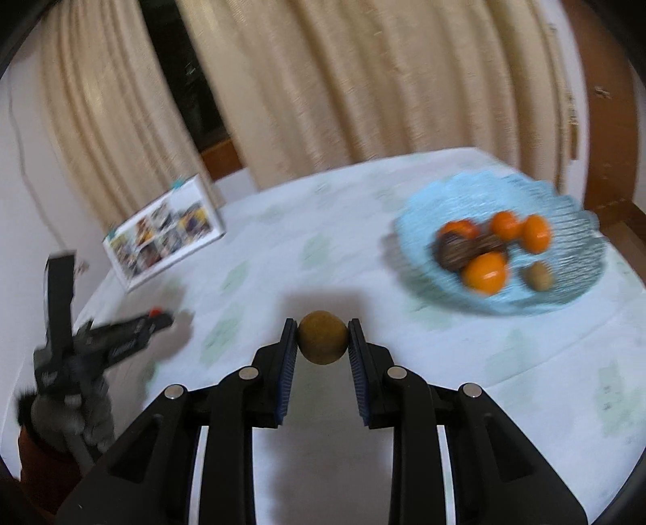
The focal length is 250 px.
The point at (126, 205) is less than 20 in from camera, true? Answer: nope
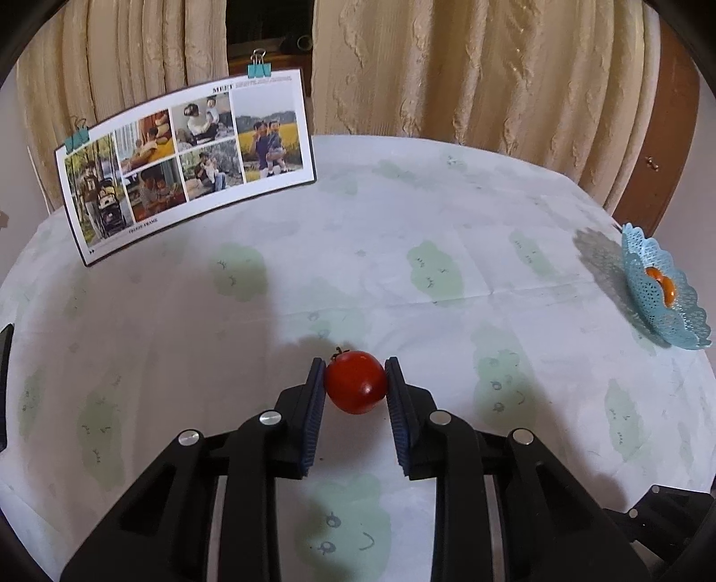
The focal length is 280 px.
The point at (340, 293) is less than 18 in from camera, true? Answer: yep
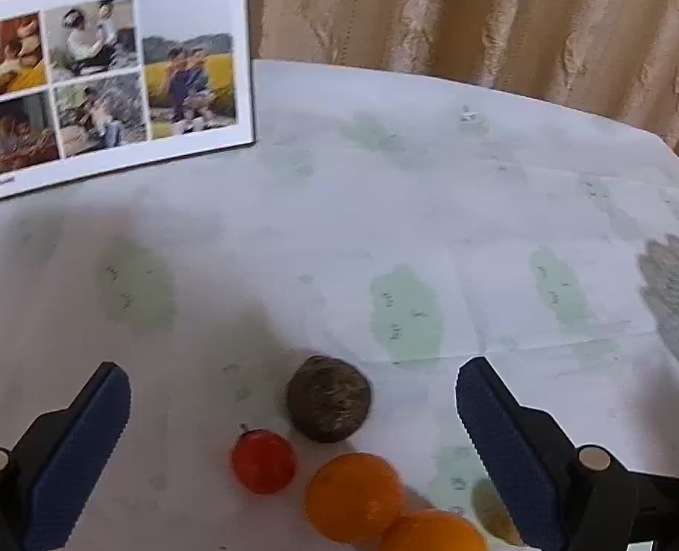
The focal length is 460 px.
The point at (276, 20) is less than 30 in from camera, true? Answer: yep
